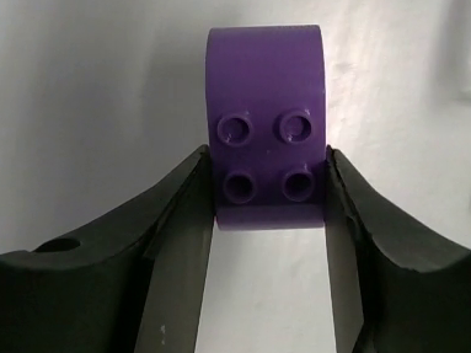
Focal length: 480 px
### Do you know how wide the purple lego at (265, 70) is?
Around 3cm across.

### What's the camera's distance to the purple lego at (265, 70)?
13cm, roughly.

